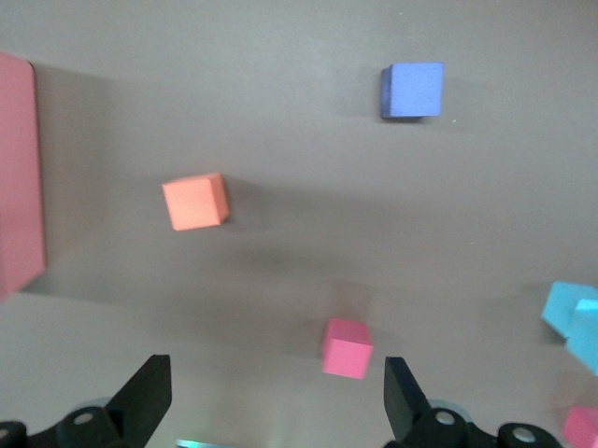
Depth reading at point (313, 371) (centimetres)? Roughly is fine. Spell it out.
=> Sixty centimetres
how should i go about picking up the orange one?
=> line the fingers up with two opposite flat sides and squeeze gently.
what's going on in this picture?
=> a gripper with two black fingers is over a plain grey surface with colourful cubes scattered around on it.
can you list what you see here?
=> a blue cube, an orange cube, two pink cubes, some light blue blocks, a big pink block at the left edge, a bit of something teal at the bottom and two black gripper fingers.
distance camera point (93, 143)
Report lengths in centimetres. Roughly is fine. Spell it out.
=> Fifty centimetres
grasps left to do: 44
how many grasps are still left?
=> there are 44 grasps left to do.
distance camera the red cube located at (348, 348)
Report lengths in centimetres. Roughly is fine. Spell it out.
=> Fifty-two centimetres
